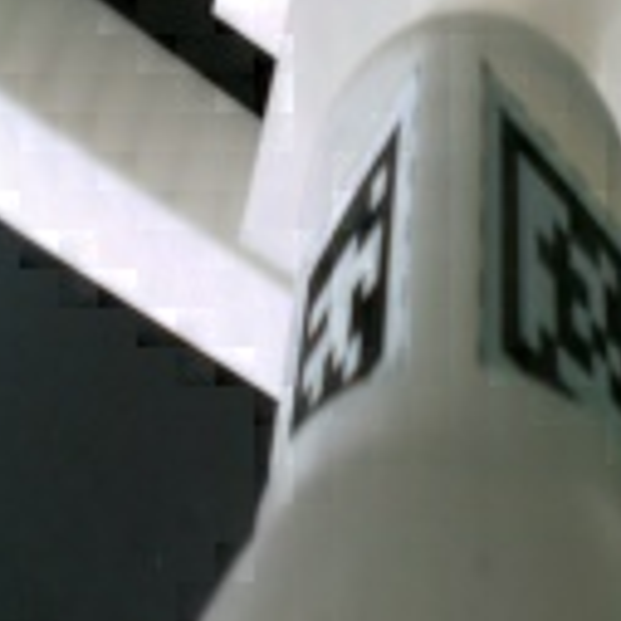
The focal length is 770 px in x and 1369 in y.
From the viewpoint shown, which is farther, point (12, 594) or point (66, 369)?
point (12, 594)

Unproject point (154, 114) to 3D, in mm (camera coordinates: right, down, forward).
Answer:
(-35, -25, 178)

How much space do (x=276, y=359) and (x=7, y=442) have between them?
11.7cm

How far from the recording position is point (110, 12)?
18.5 centimetres

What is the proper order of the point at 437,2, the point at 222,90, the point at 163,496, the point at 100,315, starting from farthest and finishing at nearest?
the point at 163,496 > the point at 100,315 > the point at 222,90 > the point at 437,2

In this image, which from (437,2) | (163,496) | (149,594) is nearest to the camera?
(437,2)

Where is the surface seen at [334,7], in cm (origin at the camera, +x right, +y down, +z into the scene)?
(0.4, -2.5, 11.4)

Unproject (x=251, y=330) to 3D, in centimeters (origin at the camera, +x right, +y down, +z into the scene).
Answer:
(-1.3, 0.3, 17.9)

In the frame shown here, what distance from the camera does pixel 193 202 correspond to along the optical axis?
172 mm

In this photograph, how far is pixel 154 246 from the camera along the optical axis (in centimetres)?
17.4

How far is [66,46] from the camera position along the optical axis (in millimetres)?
176

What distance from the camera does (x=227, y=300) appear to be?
0.177 metres

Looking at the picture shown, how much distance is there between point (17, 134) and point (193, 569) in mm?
126

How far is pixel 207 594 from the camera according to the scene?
275mm

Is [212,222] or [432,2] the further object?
[212,222]

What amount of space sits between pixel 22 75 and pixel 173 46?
0.035 m

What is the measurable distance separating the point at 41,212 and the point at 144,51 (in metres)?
0.031

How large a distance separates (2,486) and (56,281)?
0.206ft

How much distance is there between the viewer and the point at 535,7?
0.106m

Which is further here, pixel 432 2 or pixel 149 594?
pixel 149 594

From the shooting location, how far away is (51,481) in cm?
26.2

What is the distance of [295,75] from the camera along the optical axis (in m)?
0.121
